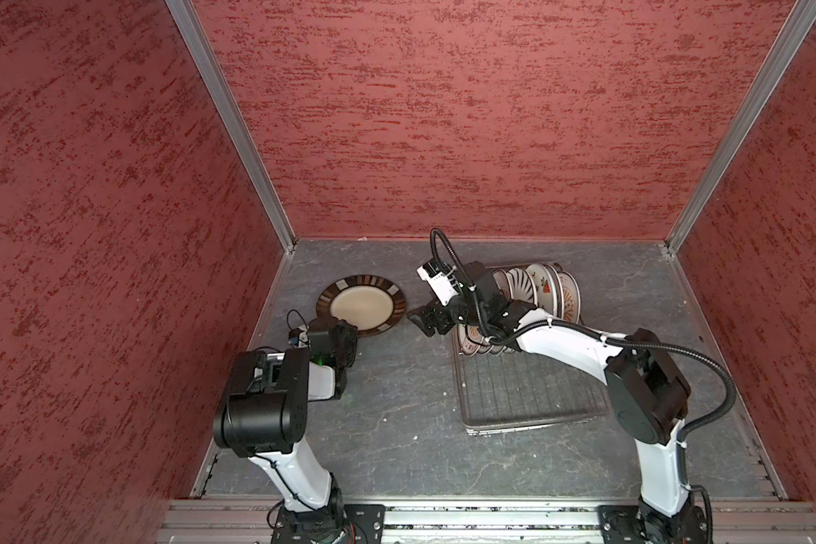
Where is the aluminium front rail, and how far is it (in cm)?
(426, 540), 73.8 cm
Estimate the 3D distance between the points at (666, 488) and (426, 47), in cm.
91.6
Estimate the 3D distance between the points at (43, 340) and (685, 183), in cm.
136.7
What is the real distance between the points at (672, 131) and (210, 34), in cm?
107.0
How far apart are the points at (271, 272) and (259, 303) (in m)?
0.120
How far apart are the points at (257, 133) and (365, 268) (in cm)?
44.2
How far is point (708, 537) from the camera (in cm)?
71.7
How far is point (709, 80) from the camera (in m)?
0.912
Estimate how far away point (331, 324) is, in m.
0.788
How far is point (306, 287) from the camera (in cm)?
113.5
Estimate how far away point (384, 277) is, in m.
1.144
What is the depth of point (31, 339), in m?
0.524
